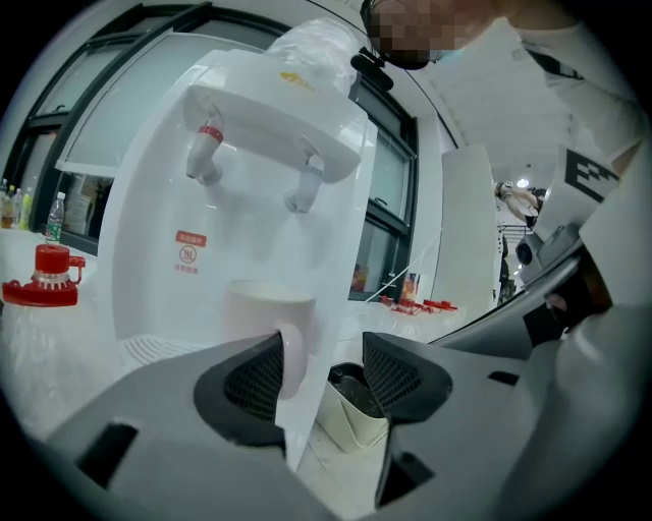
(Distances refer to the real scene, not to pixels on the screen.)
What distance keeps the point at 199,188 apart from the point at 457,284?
1.318 meters

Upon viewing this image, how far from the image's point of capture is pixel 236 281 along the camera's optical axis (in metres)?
0.149

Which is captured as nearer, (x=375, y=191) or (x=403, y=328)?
(x=403, y=328)

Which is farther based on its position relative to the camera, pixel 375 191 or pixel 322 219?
pixel 375 191

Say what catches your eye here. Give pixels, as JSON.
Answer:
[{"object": "tall white plastic water dispenser", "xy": [153, 253]}, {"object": "plain white tap", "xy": [302, 187]}, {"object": "red-collared tap", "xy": [207, 153]}]

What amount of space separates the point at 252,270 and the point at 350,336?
55.2 cm

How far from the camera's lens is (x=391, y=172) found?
121.9 centimetres

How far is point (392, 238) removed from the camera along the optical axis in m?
1.377

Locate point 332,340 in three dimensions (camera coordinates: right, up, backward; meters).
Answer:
(0.007, -0.104, -0.185)

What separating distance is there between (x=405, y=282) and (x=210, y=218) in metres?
1.141

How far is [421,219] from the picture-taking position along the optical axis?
1207 mm

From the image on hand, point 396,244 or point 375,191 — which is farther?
point 396,244

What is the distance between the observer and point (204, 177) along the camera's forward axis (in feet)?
0.386

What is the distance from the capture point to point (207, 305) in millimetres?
133

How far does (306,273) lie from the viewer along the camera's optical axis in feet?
0.601

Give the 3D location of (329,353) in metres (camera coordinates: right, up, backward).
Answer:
(0.003, -0.123, -0.184)

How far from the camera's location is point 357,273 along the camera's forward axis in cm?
142.3

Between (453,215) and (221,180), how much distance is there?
1.408 m
